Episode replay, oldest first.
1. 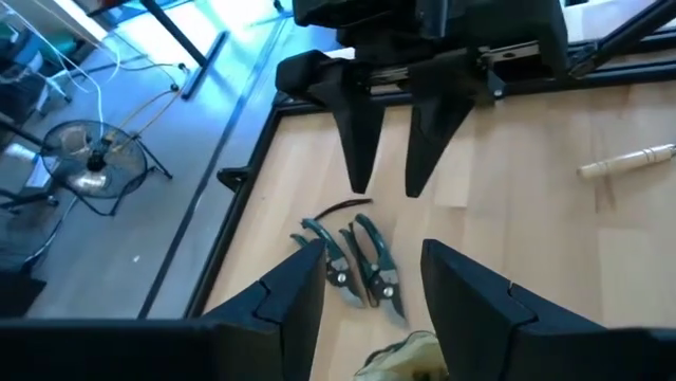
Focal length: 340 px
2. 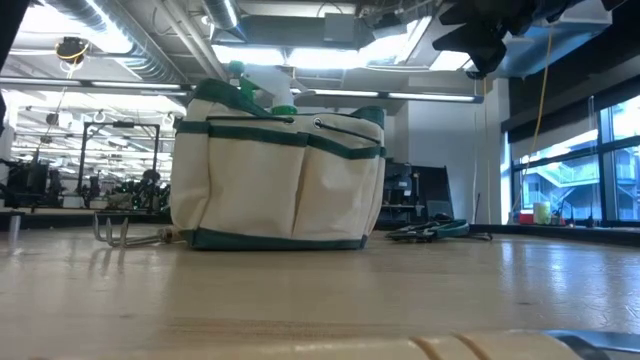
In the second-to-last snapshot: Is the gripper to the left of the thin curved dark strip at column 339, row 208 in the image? no
